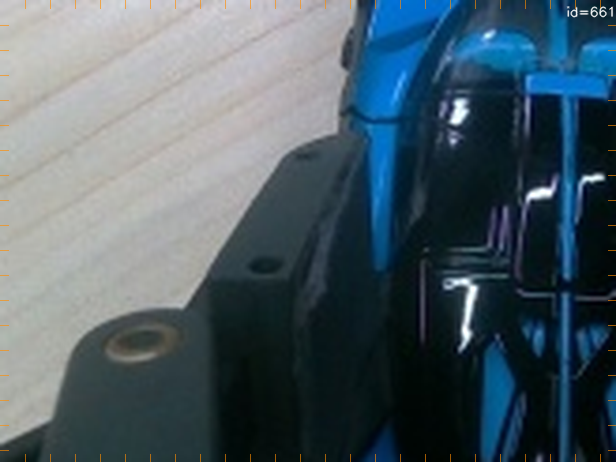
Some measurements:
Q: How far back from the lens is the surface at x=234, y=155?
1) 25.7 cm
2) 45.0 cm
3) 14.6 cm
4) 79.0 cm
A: 3
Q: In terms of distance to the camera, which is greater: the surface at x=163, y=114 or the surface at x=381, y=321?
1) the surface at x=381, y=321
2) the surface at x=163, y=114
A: 2
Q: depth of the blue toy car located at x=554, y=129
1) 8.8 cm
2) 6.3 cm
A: 1
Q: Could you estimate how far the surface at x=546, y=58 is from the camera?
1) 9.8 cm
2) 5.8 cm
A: 1
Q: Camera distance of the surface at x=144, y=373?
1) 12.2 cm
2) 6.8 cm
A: 2
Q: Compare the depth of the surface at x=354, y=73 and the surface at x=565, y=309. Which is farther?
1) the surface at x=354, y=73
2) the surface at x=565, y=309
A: 1
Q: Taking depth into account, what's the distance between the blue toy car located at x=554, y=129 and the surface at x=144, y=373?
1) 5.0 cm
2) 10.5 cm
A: 1
